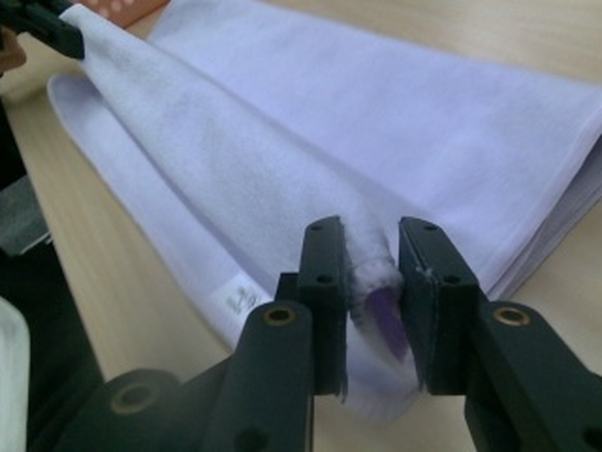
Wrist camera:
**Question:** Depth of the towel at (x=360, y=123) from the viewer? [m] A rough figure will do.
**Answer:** 0.21 m.

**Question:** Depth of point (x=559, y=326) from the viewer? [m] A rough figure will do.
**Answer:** 0.13 m.

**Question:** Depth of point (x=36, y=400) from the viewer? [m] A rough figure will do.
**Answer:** 0.27 m.

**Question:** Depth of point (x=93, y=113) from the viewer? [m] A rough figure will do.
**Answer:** 0.32 m.

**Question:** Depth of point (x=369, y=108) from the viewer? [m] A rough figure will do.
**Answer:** 0.22 m.

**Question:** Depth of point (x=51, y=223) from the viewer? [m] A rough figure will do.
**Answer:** 0.27 m.

